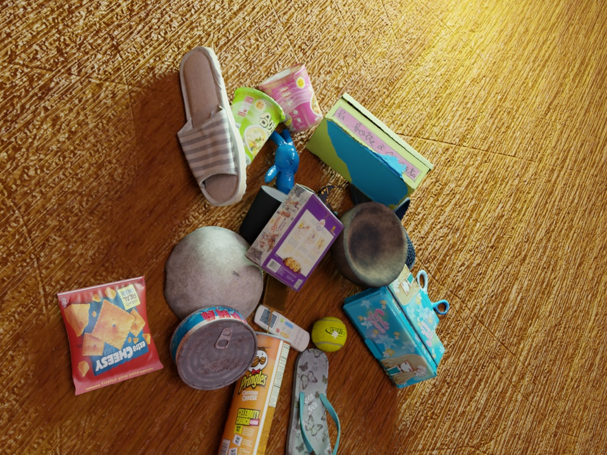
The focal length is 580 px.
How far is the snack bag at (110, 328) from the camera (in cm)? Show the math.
Edge pixels: (99, 285), (119, 382)
Real span parallel to the image plane ≈ 14.5 cm
Apparent span = √((119 - 99)² + (382 - 285)²) = 99 px
Depth = focal length · real span / apparent span = 580 · 14.5 / 99 = 84.9 cm
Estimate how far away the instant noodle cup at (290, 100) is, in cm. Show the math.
Edge pixels: (278, 72), (307, 129)
Real span parallel to the image plane ≈ 12.0 cm
Apparent span = √((307 - 278)² + (129 - 72)²) = 64 px
Depth = focal length · real span / apparent span = 580 · 12.0 / 64 = 108.8 cm
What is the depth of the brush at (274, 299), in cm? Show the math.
Edge pixels: (277, 279), (267, 331)
Real span parallel to the image plane ≈ 9.3 cm
Apparent span = √((277 - 267)² + (331 - 279)²) = 53 px
Depth = focal length · real span / apparent span = 580 · 9.3 / 53 = 101.8 cm
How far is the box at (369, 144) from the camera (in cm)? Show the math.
Edge pixels: (323, 115), (416, 189)
Real span parallel to the image plane ≈ 22.8 cm
Apparent span = √((416 - 323)² + (189 - 115)²) = 119 px
Depth = focal length · real span / apparent span = 580 · 22.8 / 119 = 111.1 cm
